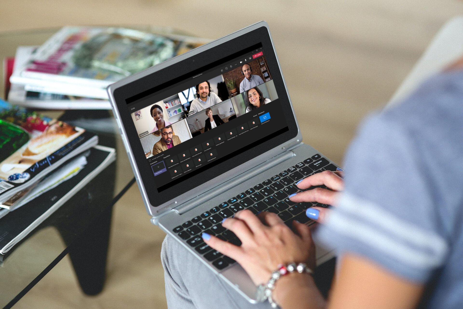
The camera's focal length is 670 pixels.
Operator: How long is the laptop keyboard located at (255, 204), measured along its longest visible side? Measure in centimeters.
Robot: 23 cm
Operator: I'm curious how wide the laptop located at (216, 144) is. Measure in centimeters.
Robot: 24 cm
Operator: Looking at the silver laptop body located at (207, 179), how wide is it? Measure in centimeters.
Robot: 28 cm
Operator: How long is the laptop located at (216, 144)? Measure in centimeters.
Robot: 36 cm
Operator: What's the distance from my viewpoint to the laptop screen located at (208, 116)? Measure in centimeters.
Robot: 95 cm
